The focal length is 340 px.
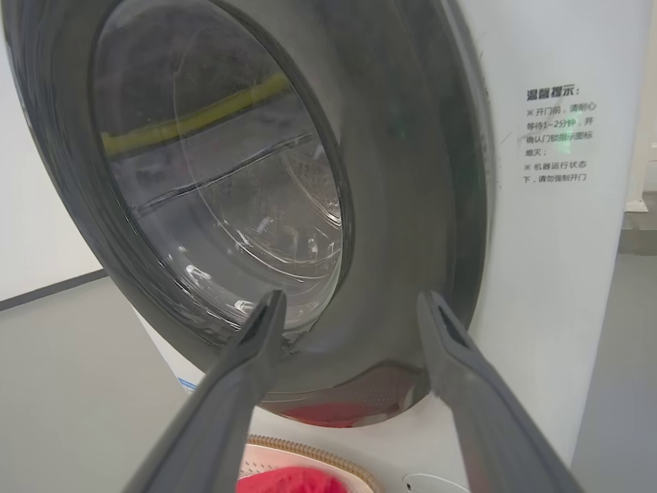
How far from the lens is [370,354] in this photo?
0.232 metres

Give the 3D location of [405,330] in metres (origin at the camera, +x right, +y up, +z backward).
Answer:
(0.048, -0.052, -0.205)

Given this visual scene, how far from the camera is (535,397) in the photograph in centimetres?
22.8

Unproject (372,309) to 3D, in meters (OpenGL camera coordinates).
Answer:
(0.028, -0.040, -0.213)

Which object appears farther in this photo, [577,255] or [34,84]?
[34,84]

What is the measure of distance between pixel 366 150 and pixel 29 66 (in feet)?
1.108

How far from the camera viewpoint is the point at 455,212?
15.2cm

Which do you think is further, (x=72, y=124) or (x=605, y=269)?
(x=72, y=124)

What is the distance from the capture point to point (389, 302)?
201mm

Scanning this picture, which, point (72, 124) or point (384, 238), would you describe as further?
point (72, 124)

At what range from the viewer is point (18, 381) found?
0.872 meters

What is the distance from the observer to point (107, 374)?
0.814 m

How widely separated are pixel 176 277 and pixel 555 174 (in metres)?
0.378

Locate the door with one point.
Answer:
(213, 170)

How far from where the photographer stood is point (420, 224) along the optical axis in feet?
0.540

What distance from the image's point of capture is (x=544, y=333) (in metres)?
0.202

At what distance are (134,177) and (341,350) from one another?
29.1cm

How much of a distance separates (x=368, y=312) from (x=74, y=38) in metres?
0.316
